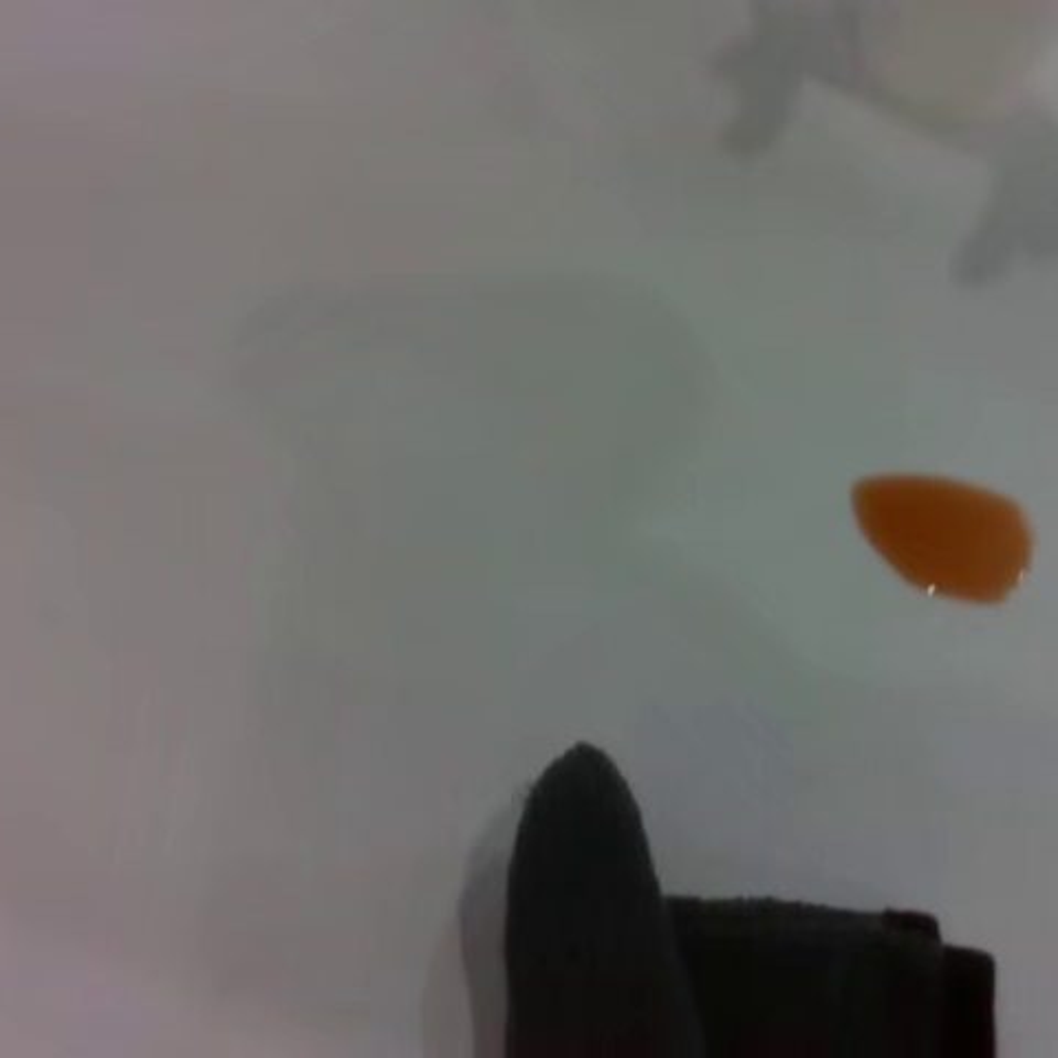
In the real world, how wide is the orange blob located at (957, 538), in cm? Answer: 3.9
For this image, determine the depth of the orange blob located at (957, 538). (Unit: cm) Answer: 30.0
